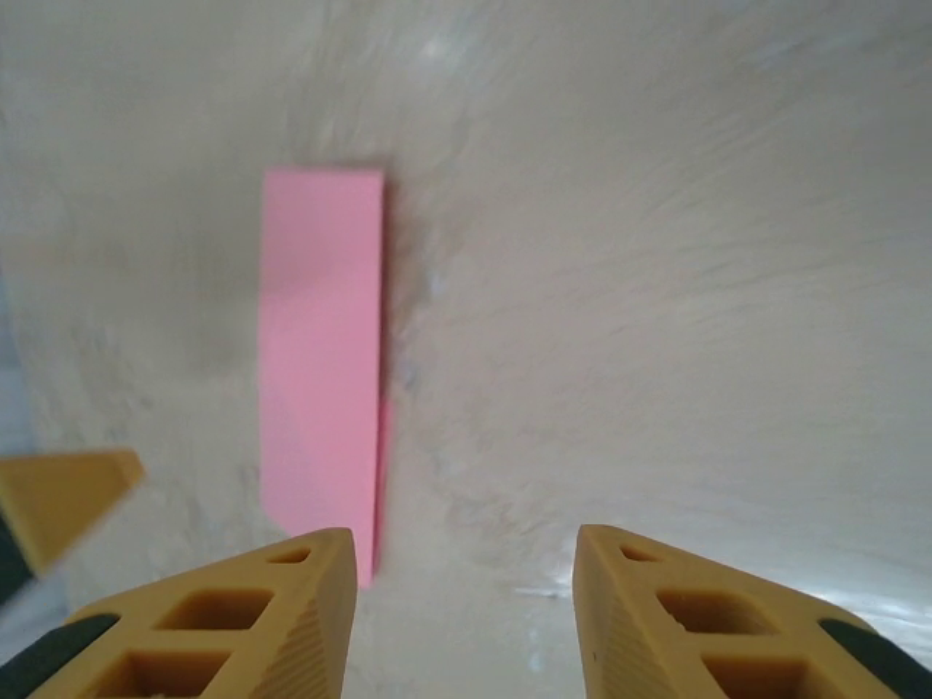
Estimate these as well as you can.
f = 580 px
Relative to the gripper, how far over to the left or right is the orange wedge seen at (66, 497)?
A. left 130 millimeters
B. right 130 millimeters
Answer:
A. left 130 millimeters
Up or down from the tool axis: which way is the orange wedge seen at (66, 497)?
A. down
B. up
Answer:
A. down
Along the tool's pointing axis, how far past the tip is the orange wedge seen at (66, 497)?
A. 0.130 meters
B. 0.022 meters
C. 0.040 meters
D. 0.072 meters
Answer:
D. 0.072 meters
